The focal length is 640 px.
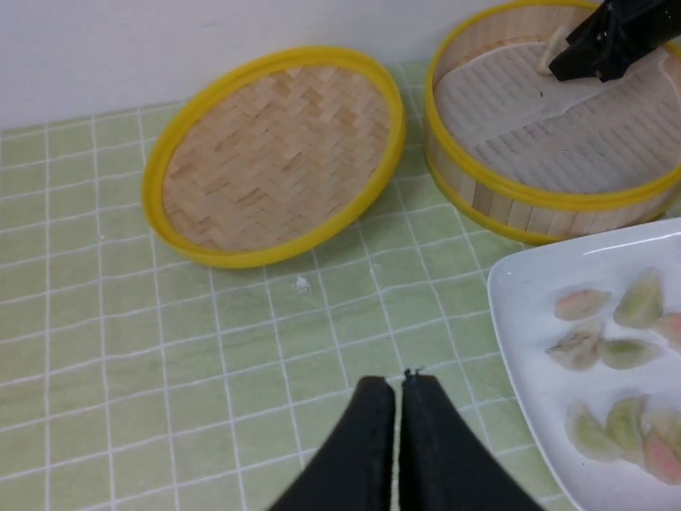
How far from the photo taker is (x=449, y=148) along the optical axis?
22.15 inches

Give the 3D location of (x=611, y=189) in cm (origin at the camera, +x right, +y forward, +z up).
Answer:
(24.4, 56.5, 6.0)

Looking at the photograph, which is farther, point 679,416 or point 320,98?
point 320,98

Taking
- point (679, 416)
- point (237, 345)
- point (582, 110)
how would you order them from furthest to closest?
1. point (582, 110)
2. point (237, 345)
3. point (679, 416)

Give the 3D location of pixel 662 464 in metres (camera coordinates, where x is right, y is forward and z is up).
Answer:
(0.236, 0.455, -0.153)

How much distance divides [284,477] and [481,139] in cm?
35.3

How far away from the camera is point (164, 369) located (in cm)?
54.6

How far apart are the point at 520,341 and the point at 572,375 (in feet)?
0.160

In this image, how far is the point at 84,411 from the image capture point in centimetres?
53.1

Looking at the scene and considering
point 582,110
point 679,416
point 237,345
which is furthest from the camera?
point 582,110

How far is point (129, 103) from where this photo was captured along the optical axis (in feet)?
2.325

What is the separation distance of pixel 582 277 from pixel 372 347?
0.195 metres

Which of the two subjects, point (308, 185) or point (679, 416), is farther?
point (308, 185)

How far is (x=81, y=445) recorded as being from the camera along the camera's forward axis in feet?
1.695

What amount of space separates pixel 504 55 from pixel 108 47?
0.399m

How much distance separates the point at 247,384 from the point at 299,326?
0.065m

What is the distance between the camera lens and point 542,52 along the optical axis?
67.1 cm

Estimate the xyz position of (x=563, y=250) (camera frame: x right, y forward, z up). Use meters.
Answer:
(0.197, 0.554, 0.005)

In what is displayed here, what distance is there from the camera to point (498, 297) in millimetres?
535

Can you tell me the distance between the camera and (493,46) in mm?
677

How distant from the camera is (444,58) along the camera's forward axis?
0.642 metres

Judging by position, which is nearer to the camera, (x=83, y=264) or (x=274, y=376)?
(x=274, y=376)

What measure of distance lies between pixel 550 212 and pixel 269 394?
281mm
